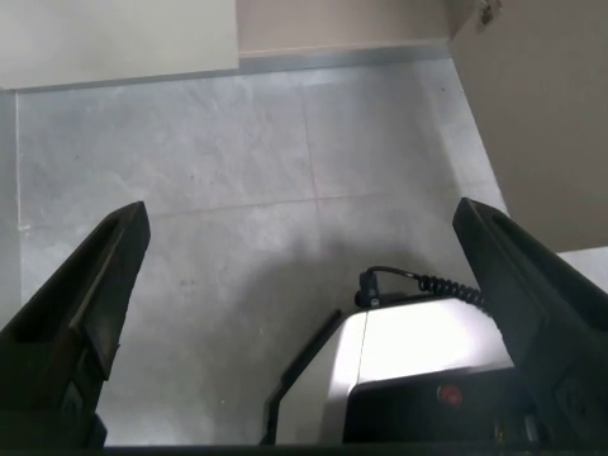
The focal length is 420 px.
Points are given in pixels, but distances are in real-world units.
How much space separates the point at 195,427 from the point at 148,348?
16.8 cm

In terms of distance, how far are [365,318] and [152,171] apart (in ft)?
1.655

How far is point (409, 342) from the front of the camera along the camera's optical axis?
55.4cm

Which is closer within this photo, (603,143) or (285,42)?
(603,143)

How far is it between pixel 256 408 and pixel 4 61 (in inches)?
27.45

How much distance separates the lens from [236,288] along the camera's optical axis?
0.779 meters

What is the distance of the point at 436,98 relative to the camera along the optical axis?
88.5cm

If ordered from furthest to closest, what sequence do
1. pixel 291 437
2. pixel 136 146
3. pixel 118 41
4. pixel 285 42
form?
pixel 136 146 > pixel 285 42 > pixel 118 41 > pixel 291 437

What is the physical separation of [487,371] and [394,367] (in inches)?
5.06

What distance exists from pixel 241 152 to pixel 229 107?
0.322 feet

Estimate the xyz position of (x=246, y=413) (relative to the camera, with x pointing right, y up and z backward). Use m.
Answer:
(-0.109, -0.341, -0.749)

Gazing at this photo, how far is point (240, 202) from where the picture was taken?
0.804 m

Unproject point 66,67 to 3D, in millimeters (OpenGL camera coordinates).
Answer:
(-371, 250, -614)

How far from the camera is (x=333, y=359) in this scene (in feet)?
1.721

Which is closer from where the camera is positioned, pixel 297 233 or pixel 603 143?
pixel 603 143

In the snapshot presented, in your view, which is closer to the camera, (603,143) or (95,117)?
(603,143)

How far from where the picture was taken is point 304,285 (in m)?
0.794

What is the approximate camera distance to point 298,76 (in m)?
0.858

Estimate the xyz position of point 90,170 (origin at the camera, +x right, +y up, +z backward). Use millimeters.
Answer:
(-417, 113, -772)

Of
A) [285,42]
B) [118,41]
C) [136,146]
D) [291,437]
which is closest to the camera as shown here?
[291,437]

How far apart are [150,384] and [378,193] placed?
1.872 ft

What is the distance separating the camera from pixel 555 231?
0.611m

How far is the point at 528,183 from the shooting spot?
647 millimetres
